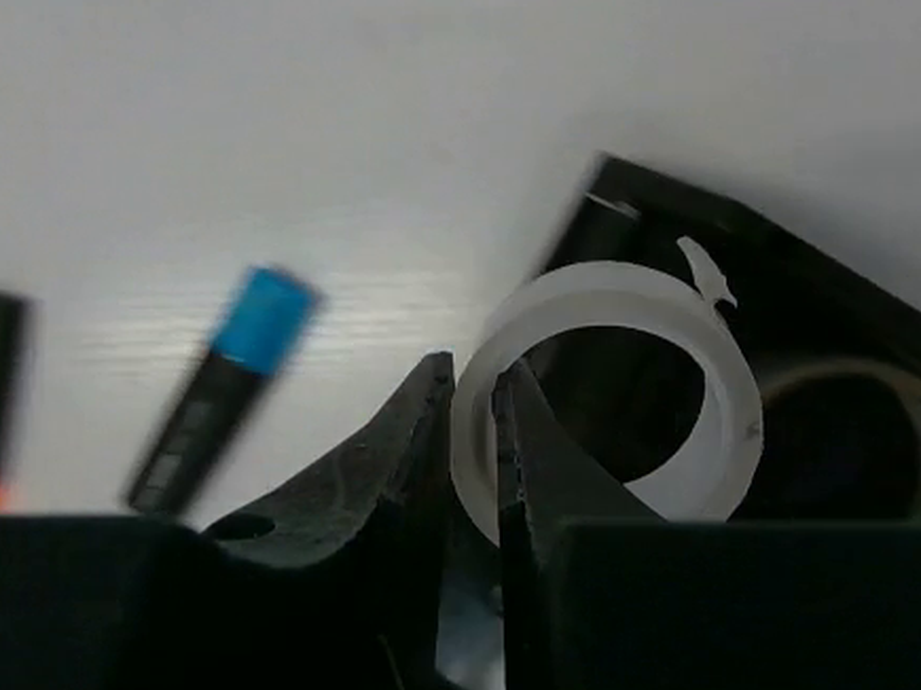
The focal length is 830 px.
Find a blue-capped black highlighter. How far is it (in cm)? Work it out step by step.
Position in the image: (261, 329)
Edge pixels: (189, 379), (247, 411)
Size in the image = sqrt((247 - 189)^2 + (411 - 379)^2) = 66 px
Actual size ≈ 2.4 cm
Distance from the camera = focal length * actual size / size in the image = 830 * 2.4 / 66 = 30.2 cm
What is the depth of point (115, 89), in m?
0.33
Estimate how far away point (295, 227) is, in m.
0.32
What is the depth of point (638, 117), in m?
0.30
